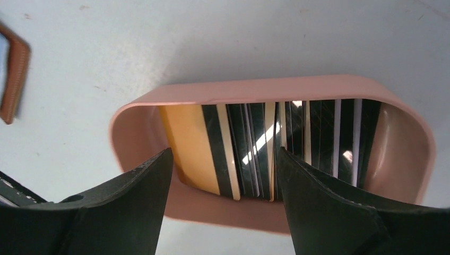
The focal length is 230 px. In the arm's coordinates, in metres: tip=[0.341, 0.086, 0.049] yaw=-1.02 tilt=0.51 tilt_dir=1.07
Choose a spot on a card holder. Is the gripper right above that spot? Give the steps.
Card holder: pixel (19, 48)
Going straight down, the gripper lands at: (230, 141)
Error right in the image ≈ -0.191 m
Error up in the image ≈ 0.056 m
Image right, in the arm's axes = (cos(yaw), sin(yaw)) = (cos(-1.02), sin(-1.02)) = (0.523, -0.852)
Image up, in the arm's axes = (-sin(yaw), cos(yaw)) = (0.852, 0.523)
Move = error right × image right + error up × image up = -0.191 × (0.523, -0.852) + 0.056 × (0.852, 0.523) = (-0.052, 0.192) m
Goal = tip + move = (0.341, 0.086) + (-0.052, 0.192) = (0.289, 0.278) m
Length of the move = √((-0.052)² + 0.192²) = 0.199 m
Lined up (within 0.02 m)? 0.199 ≥ 0.02, so no
